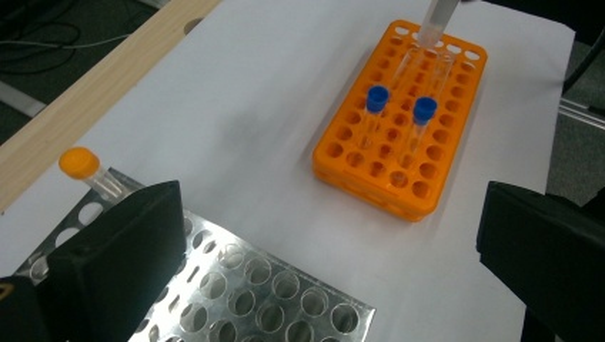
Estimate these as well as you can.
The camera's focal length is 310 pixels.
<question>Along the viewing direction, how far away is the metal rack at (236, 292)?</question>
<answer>~220 millimetres.</answer>
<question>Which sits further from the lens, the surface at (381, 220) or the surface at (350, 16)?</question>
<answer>The surface at (350, 16).</answer>
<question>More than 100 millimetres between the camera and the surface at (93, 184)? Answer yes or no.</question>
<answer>Yes.</answer>
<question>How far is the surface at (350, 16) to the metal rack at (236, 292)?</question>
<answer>~423 millimetres.</answer>
